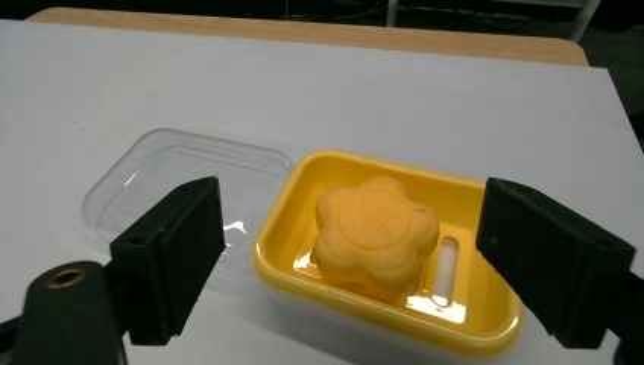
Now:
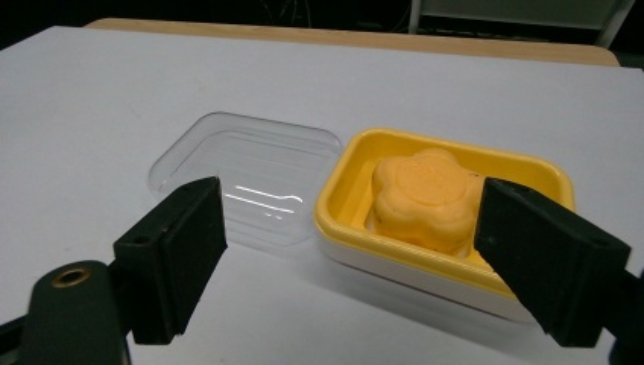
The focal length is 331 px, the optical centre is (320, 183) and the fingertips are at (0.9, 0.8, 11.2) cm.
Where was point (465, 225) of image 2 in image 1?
[406, 271]
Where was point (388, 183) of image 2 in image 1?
[328, 221]
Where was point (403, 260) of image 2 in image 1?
[342, 310]
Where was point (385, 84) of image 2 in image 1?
[345, 88]
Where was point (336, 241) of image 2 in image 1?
[273, 286]
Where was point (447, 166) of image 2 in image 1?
[392, 200]
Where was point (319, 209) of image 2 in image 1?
[257, 249]
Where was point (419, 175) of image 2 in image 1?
[362, 212]
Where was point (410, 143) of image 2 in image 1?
[360, 167]
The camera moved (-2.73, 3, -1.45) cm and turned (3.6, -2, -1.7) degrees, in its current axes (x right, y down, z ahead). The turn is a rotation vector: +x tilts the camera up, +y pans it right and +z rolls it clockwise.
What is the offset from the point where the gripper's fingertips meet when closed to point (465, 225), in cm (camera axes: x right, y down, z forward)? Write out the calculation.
Match in image 1: (406, 271)
Lens distortion: small
With the camera's turn undone = (406, 271) rotated by (-3.6, 2, 1.7) degrees = (417, 297)
Disparity in y = 297 − 225 = 72 px
Pixels from centre = 297 − 183 = 114 px
Depth = (focal length × move down − pixels from centre × move ahead) ÷ disparity = (331 × 3 − 114 × (-1.45)) ÷ 72 = (993 − (-165.3)) ÷ 72 = 1158.3 ÷ 72 = 16.1 cm
Right of the camera = (x − centre x) × depth ÷ focal length = (465 − 320) × 16.1 ÷ 331 = 7.1 cm
Down from the camera = (y − centre y) × depth ÷ focal length = (225 − 183) × 16.1 ÷ 331 = 2.0 cm
Offset = (right, down, depth) − fingertips = (7.1, 2.0, 16.1) − (0.9, 0.8, 11.2) = (6.2, 1.2, 4.9) cm
Between the fingers? no
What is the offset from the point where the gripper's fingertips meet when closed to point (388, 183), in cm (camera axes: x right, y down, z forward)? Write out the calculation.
Match in image 1: (328, 221)
Lens distortion: small
With the camera's turn undone = (328, 221) rotated by (-3.6, 2, 1.7) degrees = (338, 243)
Disparity in y = 243 − 183 = 60 px
Pixels from centre = 243 − 183 = 60 px
Depth = (focal length × move down − pixels from centre × move ahead) ÷ disparity = (331 × 3 − 60 × (-1.45)) ÷ 60 = (993 − (-87)) ÷ 60 = 1080 ÷ 60 = 18.0 cm
Right of the camera = (x − centre x) × depth ÷ focal length = (388 − 320) × 18.0 ÷ 331 = 3.7 cm
Down from the camera = (y − centre y) × depth ÷ focal length = (183 − 183) × 18.0 ÷ 331 = 0.0 cm
Offset = (right, down, depth) − fingertips = (3.7, 0.0, 18.0) − (0.9, 0.8, 11.2) = (2.8, -0.8, 6.8) cm
Between the fingers? no
